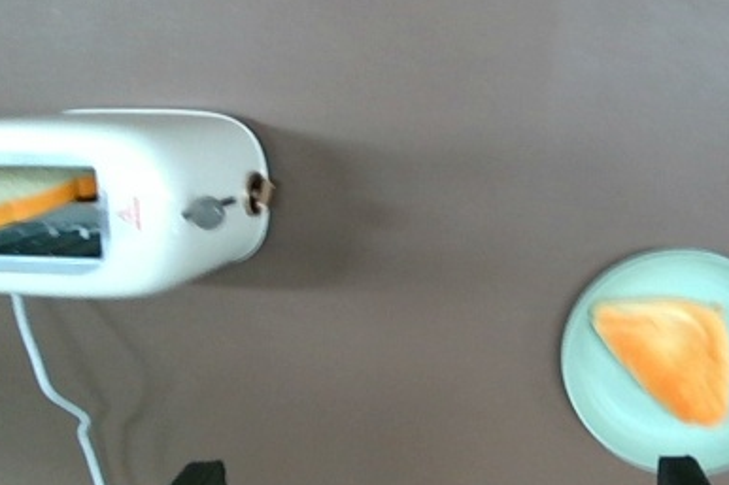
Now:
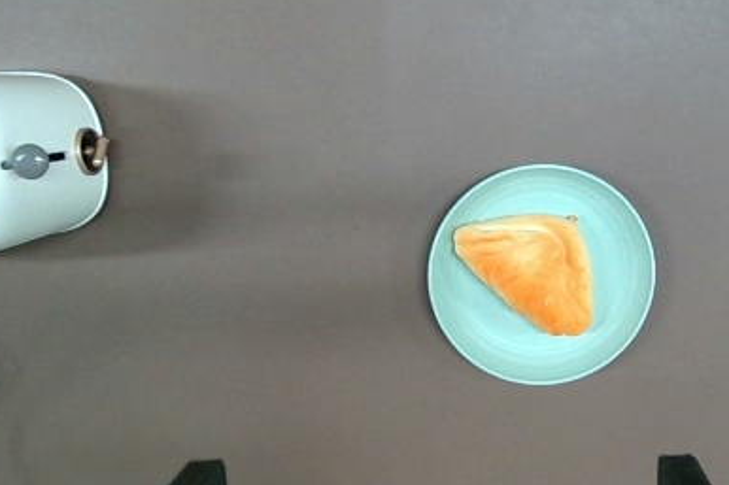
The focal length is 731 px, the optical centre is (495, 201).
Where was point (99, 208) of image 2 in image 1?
[258, 245]
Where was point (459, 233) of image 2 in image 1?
[600, 309]
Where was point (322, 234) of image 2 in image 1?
[462, 292]
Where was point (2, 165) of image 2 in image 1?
[183, 213]
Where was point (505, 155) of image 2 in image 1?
[654, 235]
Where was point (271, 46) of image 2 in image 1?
[432, 104]
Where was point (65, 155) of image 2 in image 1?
[234, 200]
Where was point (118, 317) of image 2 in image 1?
[262, 347]
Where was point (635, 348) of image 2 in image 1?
out of view
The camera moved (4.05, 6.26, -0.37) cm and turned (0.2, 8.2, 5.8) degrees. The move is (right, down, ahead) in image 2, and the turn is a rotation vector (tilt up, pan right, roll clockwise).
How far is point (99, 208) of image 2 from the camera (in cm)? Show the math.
In image 1: (258, 245)
Lens distortion: small
Corrected for the turn = (258, 245) rotated by (-0.2, -8.2, -5.8) degrees = (142, 281)
Shift in y = 281 − 208 = 73 px
Pixels from centre = 281 − 201 = 80 px
Depth = (focal length × move down − pixels from centre × move ahead) ÷ shift = (731 × 6.26 − 80 × (-0.37)) ÷ 73 = (4576.06 − (-29.6)) ÷ 73 = 4605.66 ÷ 73 = 63.1 cm
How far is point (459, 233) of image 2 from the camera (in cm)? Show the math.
In image 1: (600, 309)
Lens distortion: small
Corrected for the turn = (600, 309) rotated by (-0.2, -8.2, -5.8) degrees = (505, 305)
Shift in y = 305 − 233 = 72 px
Pixels from centre = 305 − 201 = 104 px
Depth = (focal length × move down − pixels from centre × move ahead) ÷ shift = (731 × 6.26 − 104 × (-0.37)) ÷ 72 = (4576.06 − (-38.48)) ÷ 72 = 4614.54 ÷ 72 = 64.1 cm
